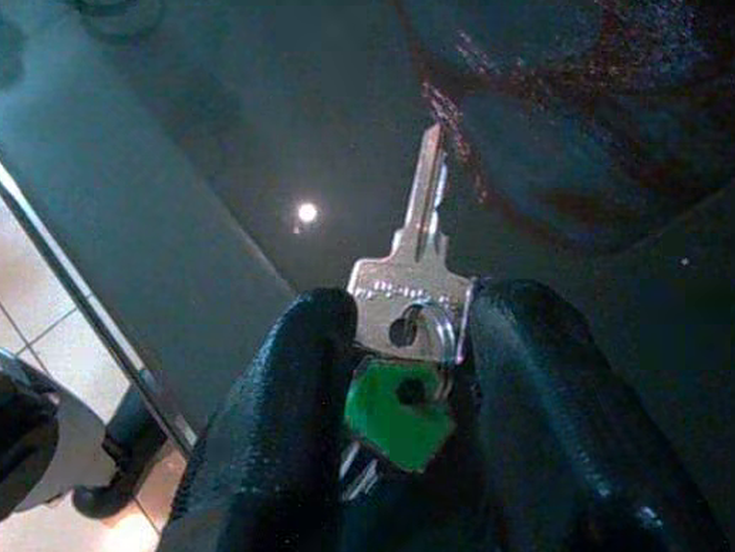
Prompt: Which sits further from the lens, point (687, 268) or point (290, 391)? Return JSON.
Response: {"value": "point (687, 268)"}

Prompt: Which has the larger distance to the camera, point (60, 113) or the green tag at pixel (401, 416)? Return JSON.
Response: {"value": "point (60, 113)"}

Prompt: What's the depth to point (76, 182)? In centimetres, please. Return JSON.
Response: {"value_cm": 14.1}

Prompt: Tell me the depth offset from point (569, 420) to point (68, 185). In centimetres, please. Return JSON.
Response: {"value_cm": 7.7}

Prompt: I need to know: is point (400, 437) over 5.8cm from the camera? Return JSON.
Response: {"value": true}

